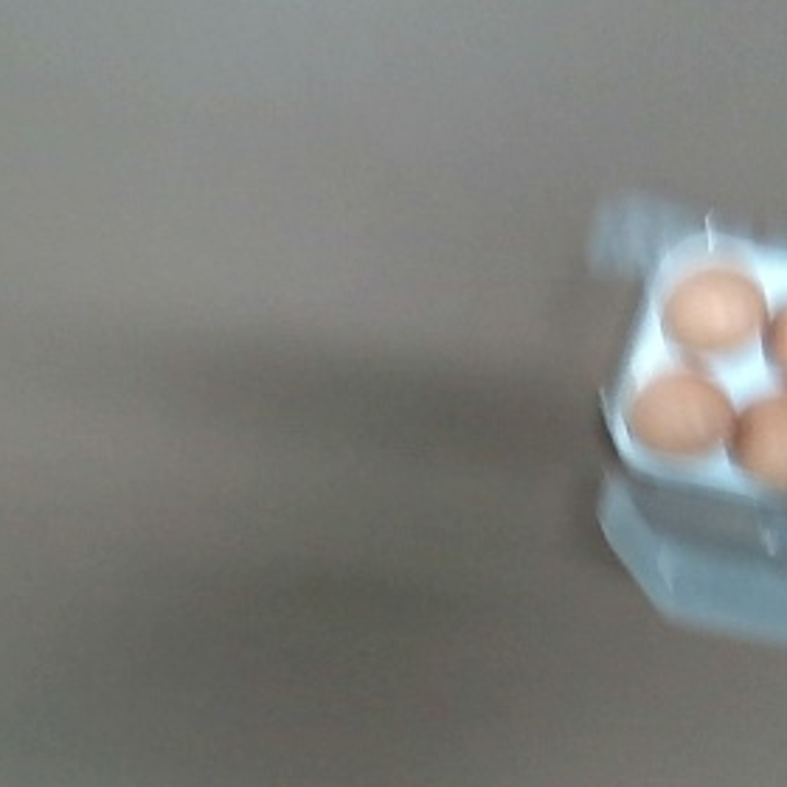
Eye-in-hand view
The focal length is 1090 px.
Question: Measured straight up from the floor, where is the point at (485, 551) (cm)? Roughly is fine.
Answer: 0

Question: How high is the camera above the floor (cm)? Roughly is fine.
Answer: 47

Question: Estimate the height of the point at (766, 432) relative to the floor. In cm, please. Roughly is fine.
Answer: 4

